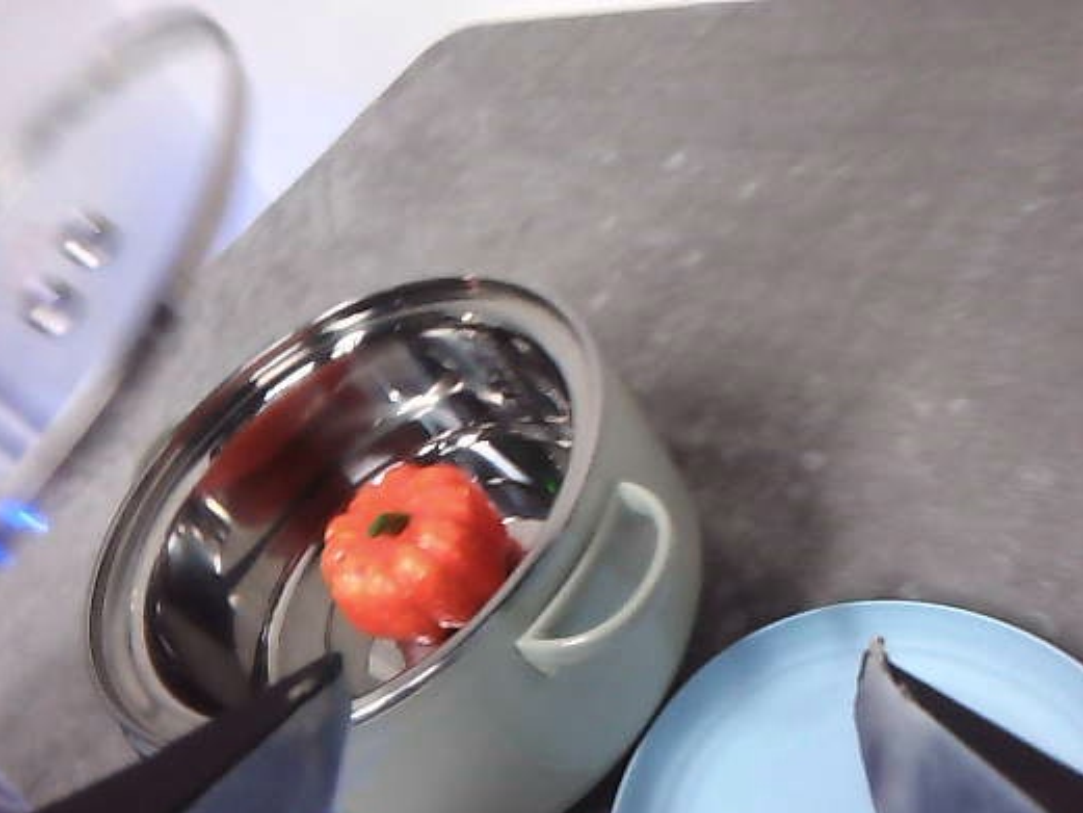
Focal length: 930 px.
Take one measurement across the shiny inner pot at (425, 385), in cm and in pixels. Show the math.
Real size ≈ 20.9 cm
Edge pixels: (166, 685), (519, 332)
Apparent size = √((519 - 166)² + (685 - 332)²) = 499 px
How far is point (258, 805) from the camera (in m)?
0.100
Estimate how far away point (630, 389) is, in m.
0.545
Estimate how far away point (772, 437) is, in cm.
48.0
